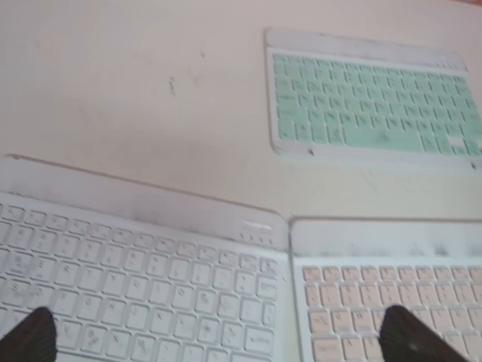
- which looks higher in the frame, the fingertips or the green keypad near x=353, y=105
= the green keypad near x=353, y=105
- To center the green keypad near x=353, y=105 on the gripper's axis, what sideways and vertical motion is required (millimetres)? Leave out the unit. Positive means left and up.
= [-143, -42]
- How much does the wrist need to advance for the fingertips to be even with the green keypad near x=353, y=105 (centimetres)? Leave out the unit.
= 26.3
